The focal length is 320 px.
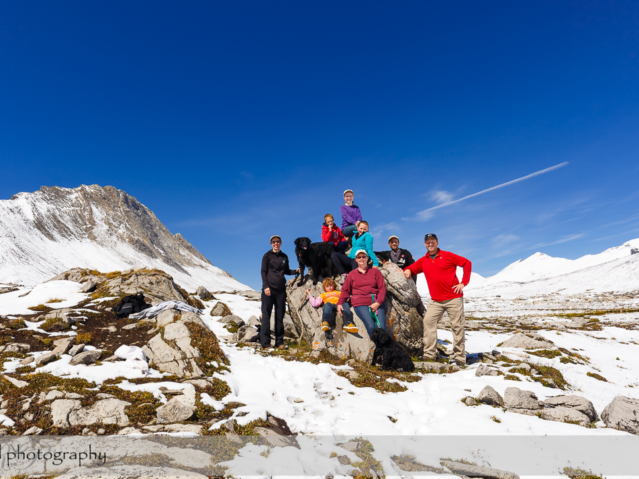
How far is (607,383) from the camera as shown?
9.42m

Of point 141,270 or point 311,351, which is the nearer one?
point 311,351

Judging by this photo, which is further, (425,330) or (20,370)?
(425,330)

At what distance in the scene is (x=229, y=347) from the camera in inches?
435

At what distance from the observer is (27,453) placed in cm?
454

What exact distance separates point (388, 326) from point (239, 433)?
6.82 m

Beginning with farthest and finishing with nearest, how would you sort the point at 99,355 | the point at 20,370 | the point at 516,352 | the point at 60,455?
1. the point at 516,352
2. the point at 99,355
3. the point at 20,370
4. the point at 60,455

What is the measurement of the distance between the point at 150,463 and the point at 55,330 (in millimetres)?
8987

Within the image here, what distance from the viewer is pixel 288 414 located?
6339mm

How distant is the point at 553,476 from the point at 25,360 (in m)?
10.9

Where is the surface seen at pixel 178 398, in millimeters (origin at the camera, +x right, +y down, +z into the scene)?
(-2883, 3254, 6547)

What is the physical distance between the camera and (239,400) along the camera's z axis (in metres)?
6.80

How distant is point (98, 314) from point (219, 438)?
34.7ft

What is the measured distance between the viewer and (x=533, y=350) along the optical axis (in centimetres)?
1256

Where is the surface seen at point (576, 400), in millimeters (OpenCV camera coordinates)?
(5125, 3220, 6590)

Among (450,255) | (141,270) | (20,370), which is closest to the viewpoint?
(20,370)

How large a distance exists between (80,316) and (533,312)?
196 feet

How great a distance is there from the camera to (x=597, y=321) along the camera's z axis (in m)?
30.4

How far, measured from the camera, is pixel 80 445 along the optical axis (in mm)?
4830

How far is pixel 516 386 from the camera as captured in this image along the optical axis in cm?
784

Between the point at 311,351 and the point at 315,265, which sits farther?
the point at 315,265

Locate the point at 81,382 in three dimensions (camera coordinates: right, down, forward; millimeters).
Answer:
(-5242, 3160, 7013)

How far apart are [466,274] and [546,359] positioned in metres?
4.38
